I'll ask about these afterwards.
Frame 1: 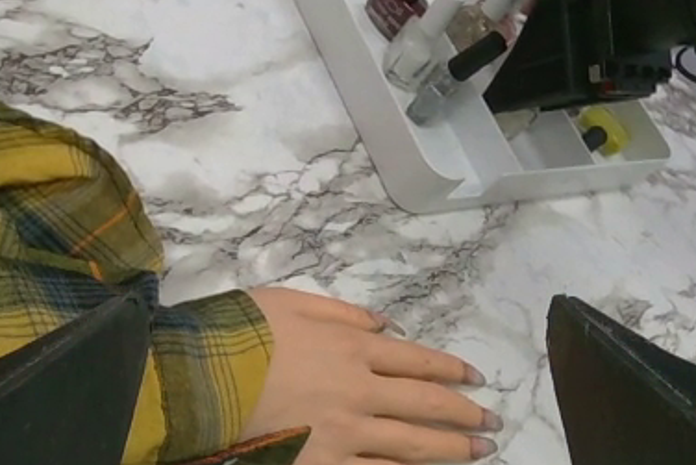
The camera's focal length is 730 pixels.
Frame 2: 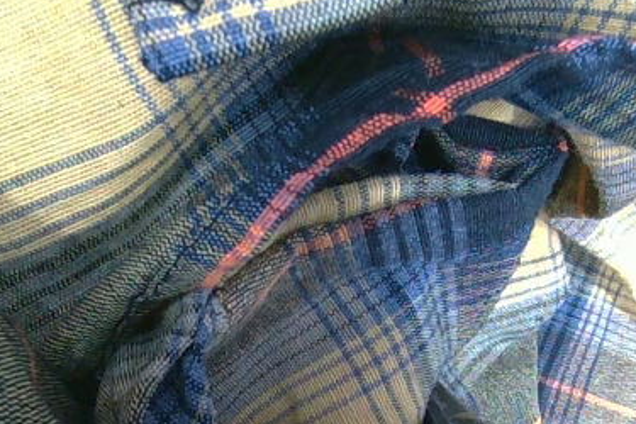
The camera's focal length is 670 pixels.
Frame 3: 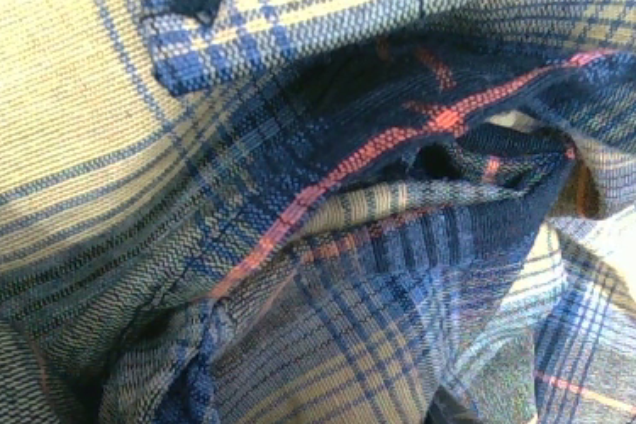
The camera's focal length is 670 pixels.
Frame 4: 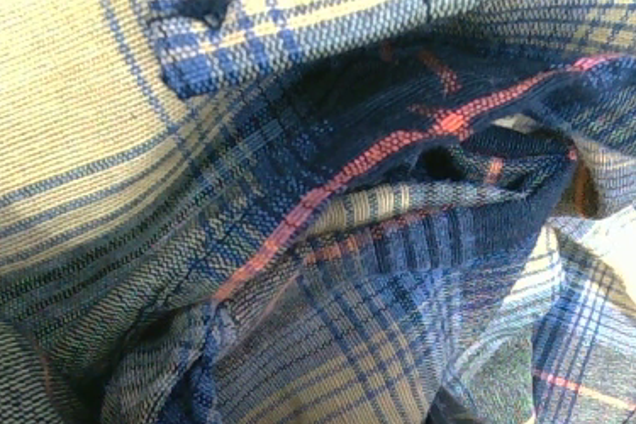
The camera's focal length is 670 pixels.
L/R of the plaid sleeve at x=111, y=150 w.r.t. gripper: Left
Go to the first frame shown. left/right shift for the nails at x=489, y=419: 64 mm right
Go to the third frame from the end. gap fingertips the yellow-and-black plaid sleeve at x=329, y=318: 53 mm
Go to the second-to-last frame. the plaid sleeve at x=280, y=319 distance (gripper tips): 52 mm
